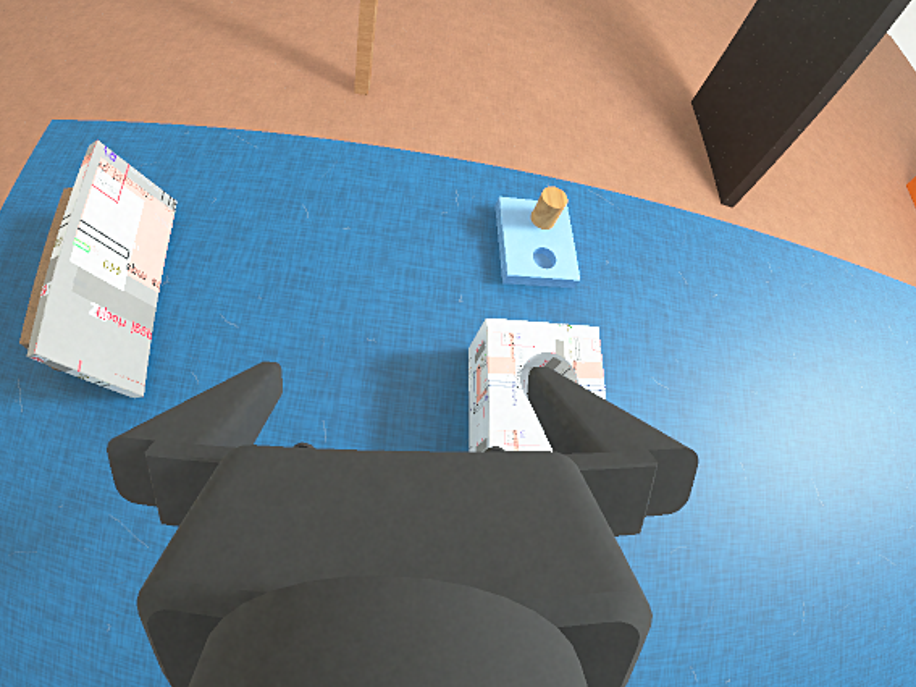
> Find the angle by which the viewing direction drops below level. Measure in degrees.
65
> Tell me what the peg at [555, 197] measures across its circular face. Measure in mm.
18
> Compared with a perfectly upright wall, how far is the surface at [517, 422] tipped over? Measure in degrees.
90
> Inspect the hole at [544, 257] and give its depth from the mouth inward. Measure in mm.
8
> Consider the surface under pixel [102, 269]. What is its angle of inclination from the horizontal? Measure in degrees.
61
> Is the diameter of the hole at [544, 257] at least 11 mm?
yes
